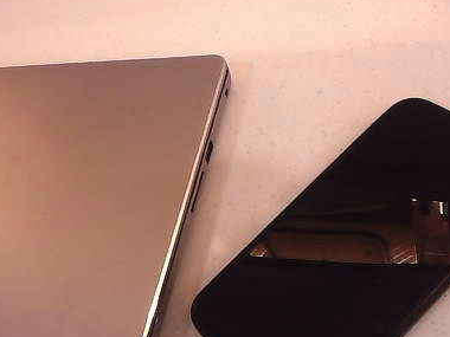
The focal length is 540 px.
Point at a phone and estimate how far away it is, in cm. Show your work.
Location: (329, 286)
Endpoints: (304, 191), (426, 309)
Apparent span = √((426 - 304)² + (309 - 191)²) = 170 px
True span ≈ 8.0 cm
Depth = focal length · true span / apparent span = 540 · 8.0 / 170 = 25.4 cm
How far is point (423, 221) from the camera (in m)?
0.244
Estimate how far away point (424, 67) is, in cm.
30.2
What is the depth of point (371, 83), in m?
0.308
